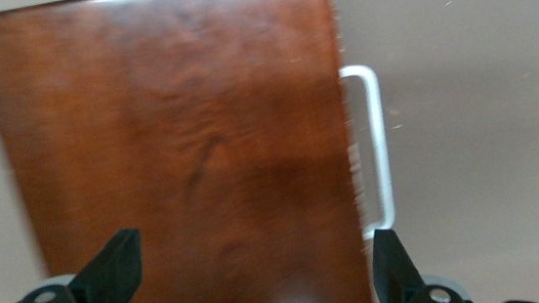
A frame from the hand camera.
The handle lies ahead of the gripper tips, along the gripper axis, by 0.342 meters.
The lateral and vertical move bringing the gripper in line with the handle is 0.116 meters to the right and 0.061 meters up.
